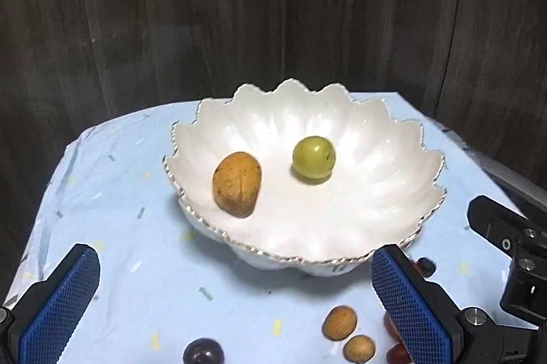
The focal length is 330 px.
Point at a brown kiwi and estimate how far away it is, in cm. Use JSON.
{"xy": [238, 184], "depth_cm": 32.2}
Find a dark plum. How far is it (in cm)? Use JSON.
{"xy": [204, 355], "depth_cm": 19.8}
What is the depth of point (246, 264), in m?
0.29
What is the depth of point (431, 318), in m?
0.07
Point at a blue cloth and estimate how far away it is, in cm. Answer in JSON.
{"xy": [131, 270], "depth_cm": 27.9}
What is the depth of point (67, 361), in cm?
19.9
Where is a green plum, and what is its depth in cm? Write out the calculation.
Pixel: (312, 158)
Endpoints: (307, 182), (319, 136)
Span in pixels = √((319 - 307)² + (182 - 136)²) = 48 px
Physical span ≈ 5.2 cm
Depth = focal length × physical span / span in pixels = 330 × 5.2 / 48 = 35.8 cm
